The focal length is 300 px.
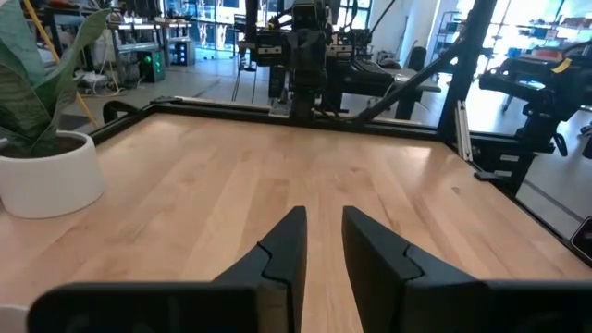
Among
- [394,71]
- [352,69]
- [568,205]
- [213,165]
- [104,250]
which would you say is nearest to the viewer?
[104,250]

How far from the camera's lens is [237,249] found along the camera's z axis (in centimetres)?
32.8

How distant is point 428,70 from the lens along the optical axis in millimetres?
685

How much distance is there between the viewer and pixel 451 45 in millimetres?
661

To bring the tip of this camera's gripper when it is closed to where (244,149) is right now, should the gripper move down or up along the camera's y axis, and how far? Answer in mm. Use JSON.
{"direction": "up", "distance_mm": 58}

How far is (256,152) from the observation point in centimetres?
57.8

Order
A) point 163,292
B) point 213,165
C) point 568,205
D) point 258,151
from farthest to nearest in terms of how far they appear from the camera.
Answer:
point 568,205 → point 258,151 → point 213,165 → point 163,292

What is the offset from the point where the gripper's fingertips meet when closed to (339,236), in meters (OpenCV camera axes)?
(0.040, 0.063, 0.257)

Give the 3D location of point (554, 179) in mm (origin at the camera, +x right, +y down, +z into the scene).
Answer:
(2346, 96, 2710)

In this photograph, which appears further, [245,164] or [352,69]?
[352,69]

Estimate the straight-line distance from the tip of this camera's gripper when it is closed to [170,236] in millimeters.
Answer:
280

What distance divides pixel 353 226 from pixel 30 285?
0.32 meters

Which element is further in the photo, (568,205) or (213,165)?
(568,205)

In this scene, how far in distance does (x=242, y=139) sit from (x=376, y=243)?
0.58 meters

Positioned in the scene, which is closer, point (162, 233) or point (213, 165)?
point (162, 233)

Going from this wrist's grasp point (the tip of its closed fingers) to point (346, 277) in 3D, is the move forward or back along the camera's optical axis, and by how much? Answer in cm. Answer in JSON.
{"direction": "forward", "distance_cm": 19.7}

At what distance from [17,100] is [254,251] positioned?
14.01 inches

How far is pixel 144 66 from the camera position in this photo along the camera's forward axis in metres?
4.60

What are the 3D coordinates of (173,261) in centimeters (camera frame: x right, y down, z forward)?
(-12.7, 9.3, 30.3)

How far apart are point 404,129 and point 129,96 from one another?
12.807ft

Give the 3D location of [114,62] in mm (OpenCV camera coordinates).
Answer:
(-2568, -1493, 4137)

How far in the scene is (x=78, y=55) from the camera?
1.023 ft

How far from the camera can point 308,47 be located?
517mm

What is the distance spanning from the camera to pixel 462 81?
68.4 cm

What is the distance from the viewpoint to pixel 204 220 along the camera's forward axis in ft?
1.21

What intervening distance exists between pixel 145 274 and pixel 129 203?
13.4 cm

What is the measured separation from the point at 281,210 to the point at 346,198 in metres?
0.11
